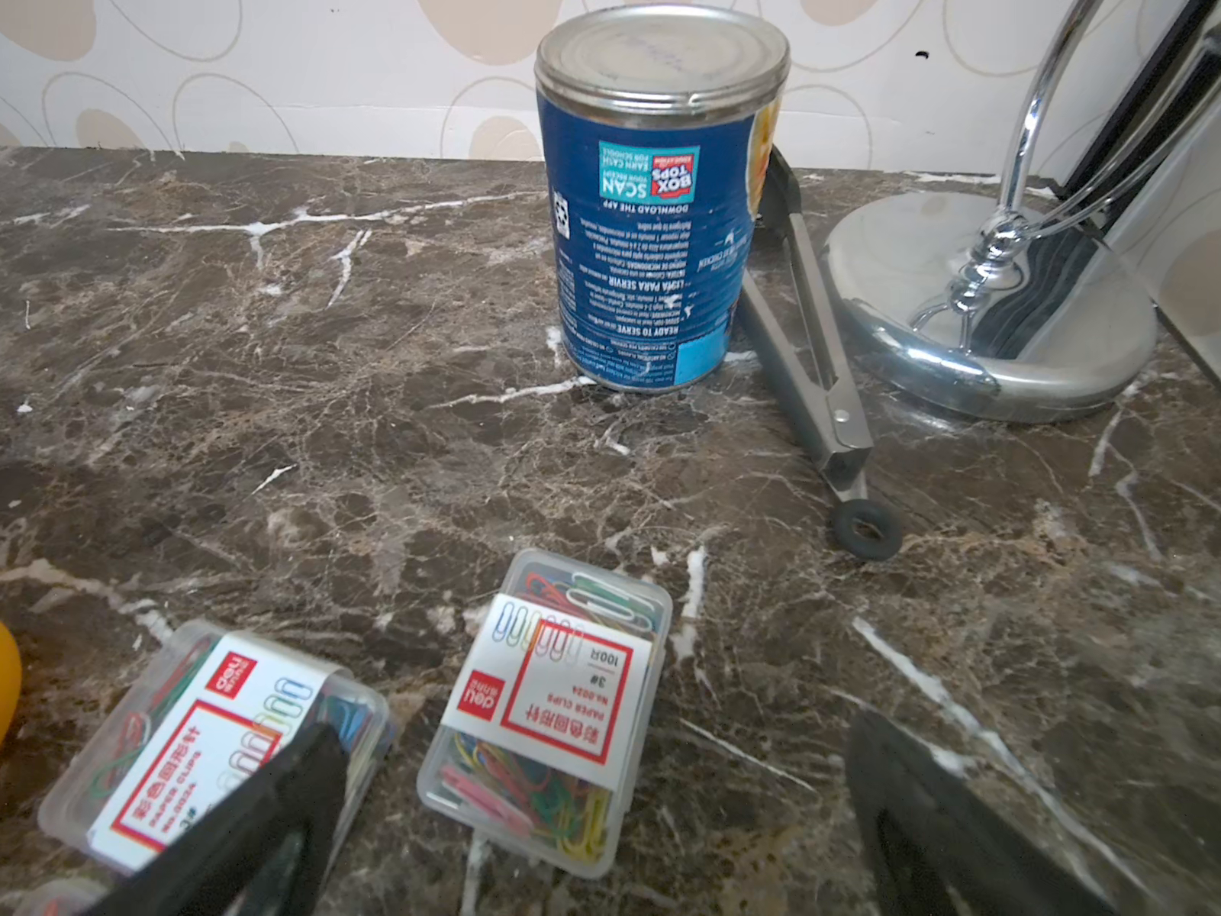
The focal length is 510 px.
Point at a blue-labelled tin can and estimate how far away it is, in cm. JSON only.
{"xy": [658, 81], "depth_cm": 15.6}
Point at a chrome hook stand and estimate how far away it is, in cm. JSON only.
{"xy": [1004, 316], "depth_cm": 22.8}
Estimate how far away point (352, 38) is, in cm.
36.3
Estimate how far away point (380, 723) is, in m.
0.141
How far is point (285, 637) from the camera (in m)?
0.173
